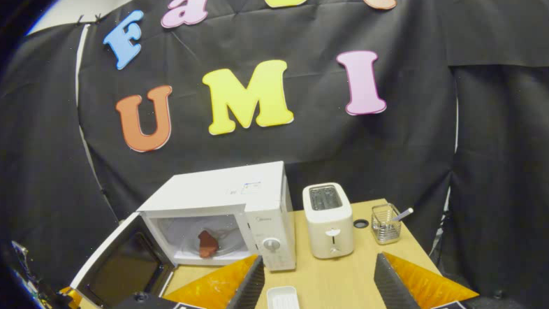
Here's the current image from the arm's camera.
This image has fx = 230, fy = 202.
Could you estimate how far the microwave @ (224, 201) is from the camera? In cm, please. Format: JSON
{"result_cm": 51.5}
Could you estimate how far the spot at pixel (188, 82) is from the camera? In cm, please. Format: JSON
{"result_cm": 89.2}
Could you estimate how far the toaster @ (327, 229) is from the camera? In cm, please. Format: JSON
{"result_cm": 52.2}
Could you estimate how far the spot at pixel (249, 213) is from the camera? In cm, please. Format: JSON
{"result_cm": 47.2}
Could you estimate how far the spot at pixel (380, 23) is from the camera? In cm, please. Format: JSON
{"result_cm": 72.0}
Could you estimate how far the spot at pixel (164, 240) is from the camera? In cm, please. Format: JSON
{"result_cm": 55.6}
